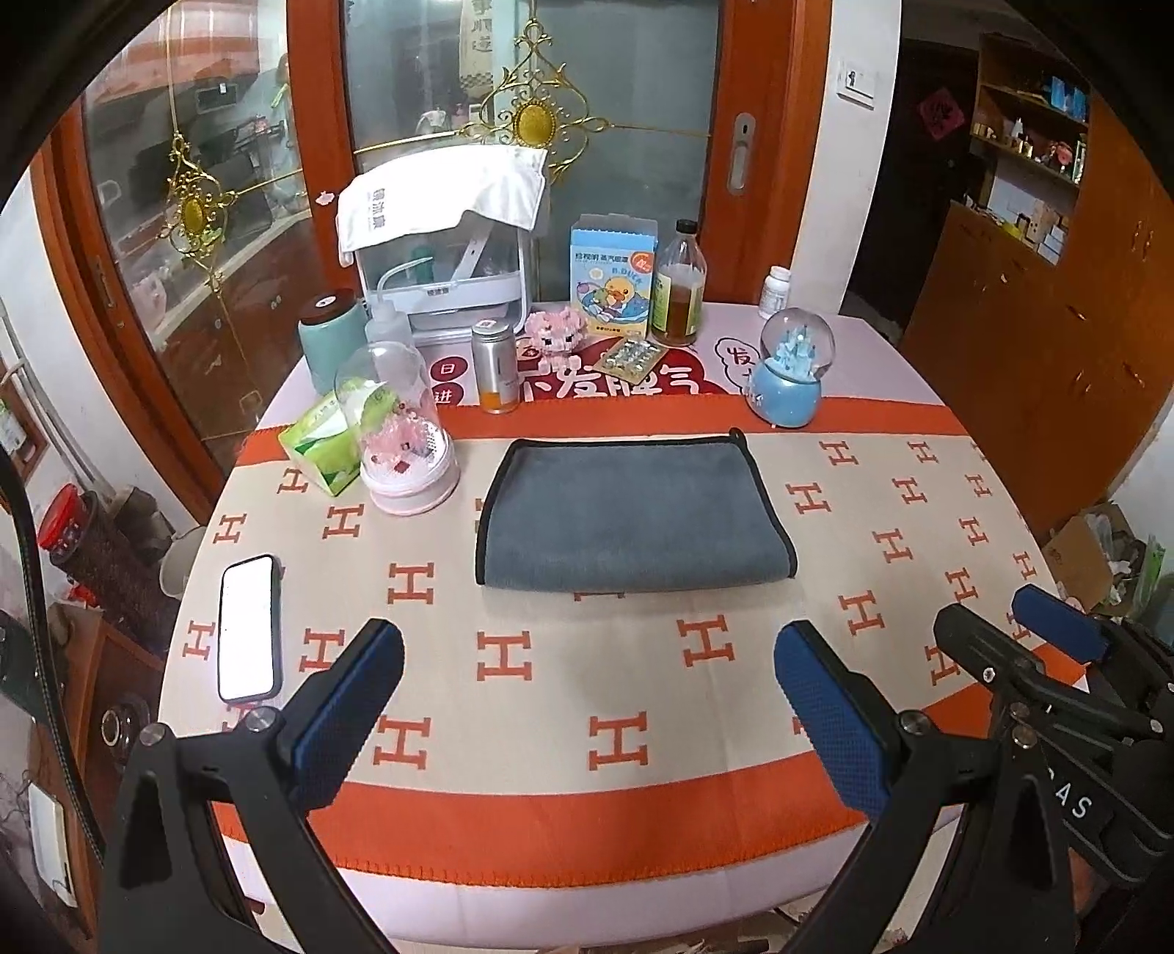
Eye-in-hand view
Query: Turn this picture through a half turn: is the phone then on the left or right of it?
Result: right
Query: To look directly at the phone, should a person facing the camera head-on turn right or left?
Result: right
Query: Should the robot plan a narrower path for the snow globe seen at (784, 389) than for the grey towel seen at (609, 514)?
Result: yes
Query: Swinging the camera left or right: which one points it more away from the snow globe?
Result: left
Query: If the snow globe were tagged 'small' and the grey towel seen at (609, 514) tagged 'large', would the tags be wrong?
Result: no
